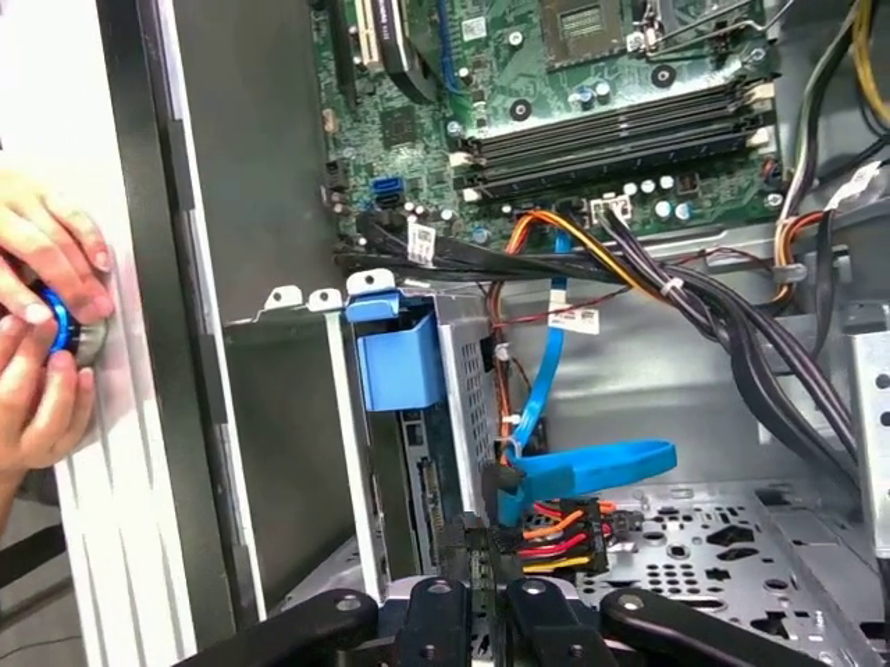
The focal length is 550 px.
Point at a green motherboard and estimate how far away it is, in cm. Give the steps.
Location: (563, 97)
Edges: (324, 124), (775, 124)
Size in pixels = 775 − 324 = 451 px
Actual size ≈ 24.3 cm
Distance = focal length × actual size ÷ size in pixels = 550 × 24.3 ÷ 451 = 29.6 cm
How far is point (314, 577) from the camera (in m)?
0.236
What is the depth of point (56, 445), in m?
0.406
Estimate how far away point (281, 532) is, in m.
0.240
